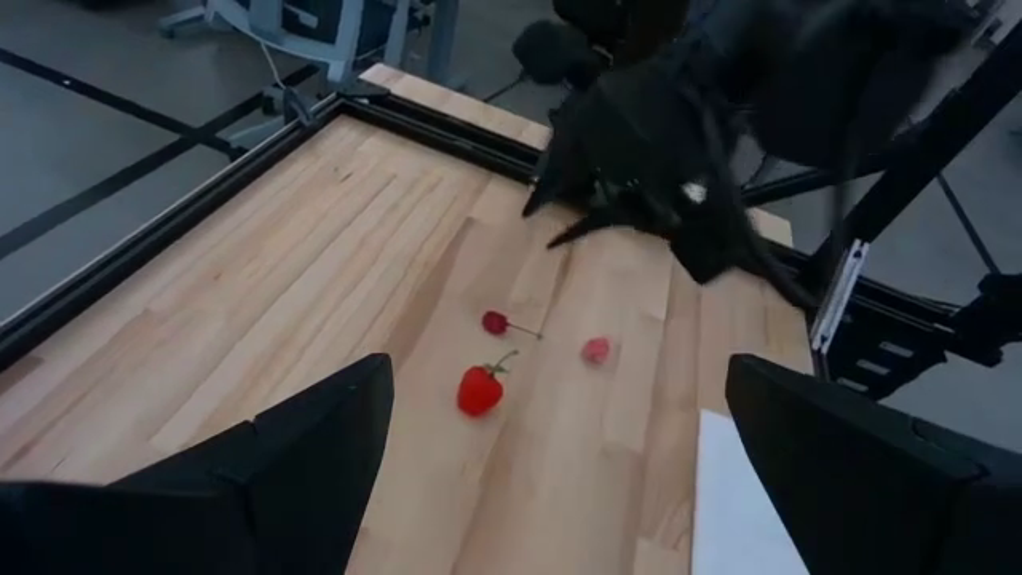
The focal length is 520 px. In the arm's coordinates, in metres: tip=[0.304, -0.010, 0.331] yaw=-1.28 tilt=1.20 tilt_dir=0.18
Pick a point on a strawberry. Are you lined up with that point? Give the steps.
Strawberry: pixel (478, 388)
Where the gripper would land if lowered vertically: below the image
Error right in the image ≈ 0.039 m
Error up in the image ≈ 0.224 m
Image right, in the arm's axes = (cos(yaw), sin(yaw)) = (cos(-1.28), sin(-1.28)) = (0.287, -0.958)
Image up, in the arm's axes = (-sin(yaw), cos(yaw)) = (0.958, 0.287)
Move = error right × image right + error up × image up = 0.039 × (0.287, -0.958) + 0.224 × (0.958, 0.287) = (0.226, 0.027) m
Goal = tip + move = (0.304, -0.010) + (0.226, 0.027) = (0.530, 0.017) m
Distance to move = √(0.226² + 0.027²) = 0.228 m
Lined up (within 0.02 m)? 0.228 ≥ 0.02, so no
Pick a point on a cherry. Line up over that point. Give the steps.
Cherry: pixel (497, 321)
Where the gripper would land if lowered vertically: below the image
Error right in the image ≈ 0.057 m
Error up in the image ≈ 0.325 m
Image right, in the arm's axes = (cos(yaw), sin(yaw)) = (cos(-1.28), sin(-1.28)) = (0.287, -0.958)
Image up, in the arm's axes = (-sin(yaw), cos(yaw)) = (0.958, 0.287)
Move = error right × image right + error up × image up = 0.057 × (0.287, -0.958) + 0.325 × (0.958, 0.287) = (0.328, 0.039) m
Goal = tip + move = (0.304, -0.010) + (0.328, 0.039) = (0.632, 0.029) m
Distance to move = √(0.328² + 0.039²) = 0.330 m
Lined up to begin with (within 0.02 m)? 0.330 ≥ 0.02, so no
